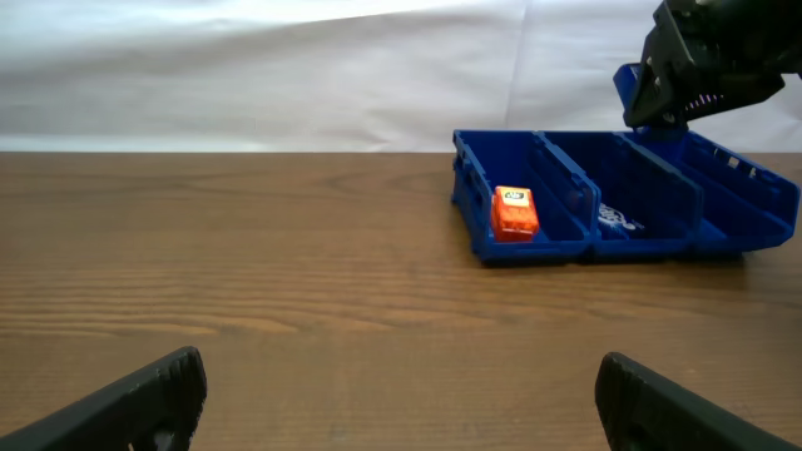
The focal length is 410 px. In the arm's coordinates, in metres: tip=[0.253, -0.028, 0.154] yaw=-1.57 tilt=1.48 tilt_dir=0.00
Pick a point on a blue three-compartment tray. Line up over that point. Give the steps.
Blue three-compartment tray: pixel (474, 199)
Where the gripper would land: below the picture
Error right in the picture ~ 0.066 m
Error up in the picture ~ 0.298 m
Picture right, in the arm's axes = (cos(yaw), sin(yaw)) = (cos(-1.57), sin(-1.57)) = (0.001, -1.000)
Picture up, in the arm's axes = (-sin(yaw), cos(yaw)) = (1.000, 0.001)
Move = error right * picture right + error up * picture up = 0.066 * (0.001, -1.000) + 0.298 * (1.000, 0.001) = (0.298, -0.066) m
Target = tip + move = (0.253, -0.028) + (0.298, -0.066) = (0.551, -0.094) m
Distance to move = sqrt(0.298**2 + (-0.066)**2) = 0.305 m
Lined up to begin with (within 0.02 m)? 0.305 >= 0.02, so no
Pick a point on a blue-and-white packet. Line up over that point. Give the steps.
Blue-and-white packet: pixel (617, 219)
Where the gripper would land: below the picture
Error right in the picture ~ 0.219 m
Error up in the picture ~ 0.313 m
Picture right, in the arm's axes = (cos(yaw), sin(yaw)) = (cos(-1.57), sin(-1.57)) = (0.001, -1.000)
Picture up, in the arm's axes = (-sin(yaw), cos(yaw)) = (1.000, 0.001)
Move = error right * picture right + error up * picture up = 0.219 * (0.001, -1.000) + 0.313 * (1.000, 0.001) = (0.313, -0.219) m
Target = tip + move = (0.253, -0.028) + (0.313, -0.219) = (0.566, -0.247) m
Distance to move = sqrt(0.313**2 + (-0.219)**2) = 0.382 m
Lined up to begin with (within 0.02 m)? 0.382 >= 0.02, so no
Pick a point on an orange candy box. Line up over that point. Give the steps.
Orange candy box: pixel (514, 212)
Where the gripper would land: below the picture
Error right in the picture ~ 0.102 m
Error up in the picture ~ 0.278 m
Picture right, in the arm's axes = (cos(yaw), sin(yaw)) = (cos(-1.57), sin(-1.57)) = (0.001, -1.000)
Picture up, in the arm's axes = (-sin(yaw), cos(yaw)) = (1.000, 0.001)
Move = error right * picture right + error up * picture up = 0.102 * (0.001, -1.000) + 0.278 * (1.000, 0.001) = (0.278, -0.102) m
Target = tip + move = (0.253, -0.028) + (0.278, -0.102) = (0.531, -0.130) m
Distance to move = sqrt(0.278**2 + (-0.102)**2) = 0.296 m
Lined up to begin with (within 0.02 m)? 0.296 >= 0.02, so no
